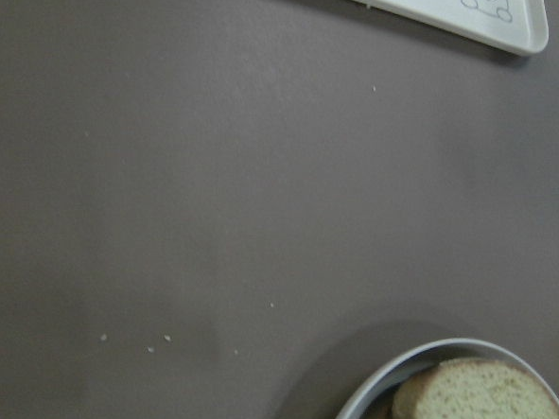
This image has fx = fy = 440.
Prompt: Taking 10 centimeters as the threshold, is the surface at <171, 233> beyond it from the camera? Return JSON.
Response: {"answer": true}

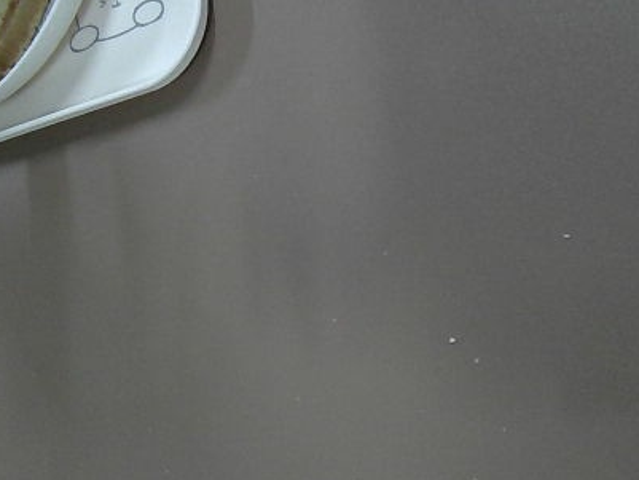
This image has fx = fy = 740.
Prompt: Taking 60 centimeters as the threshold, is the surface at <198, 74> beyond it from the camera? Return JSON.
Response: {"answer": false}

